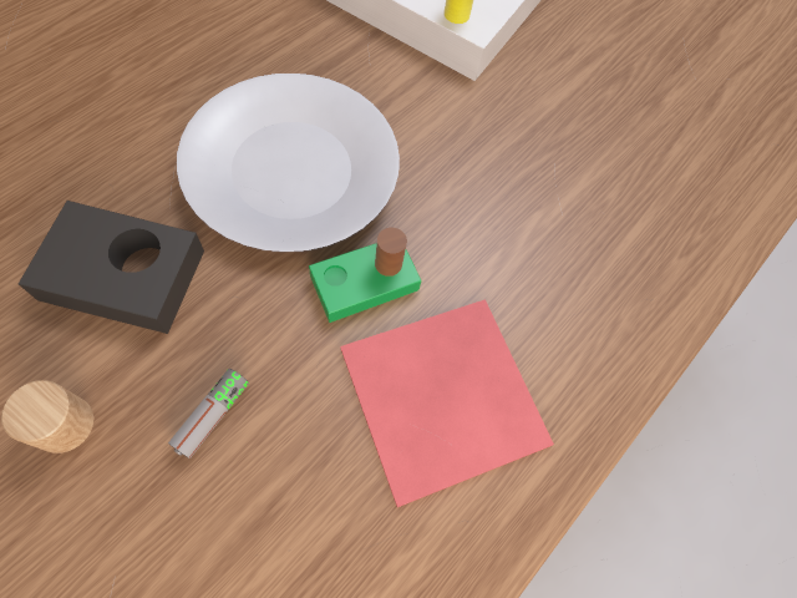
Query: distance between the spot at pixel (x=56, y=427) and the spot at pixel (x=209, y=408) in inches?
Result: 2.8
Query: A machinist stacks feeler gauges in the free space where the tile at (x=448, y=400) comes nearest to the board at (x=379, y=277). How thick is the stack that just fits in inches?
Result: 0.7
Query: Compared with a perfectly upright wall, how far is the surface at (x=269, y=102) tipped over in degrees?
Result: 66
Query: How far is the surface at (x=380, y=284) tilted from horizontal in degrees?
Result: 0
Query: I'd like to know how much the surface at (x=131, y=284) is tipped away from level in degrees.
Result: 0
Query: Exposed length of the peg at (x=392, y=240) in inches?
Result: 1.1
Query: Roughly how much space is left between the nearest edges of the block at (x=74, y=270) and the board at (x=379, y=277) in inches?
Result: 2.7
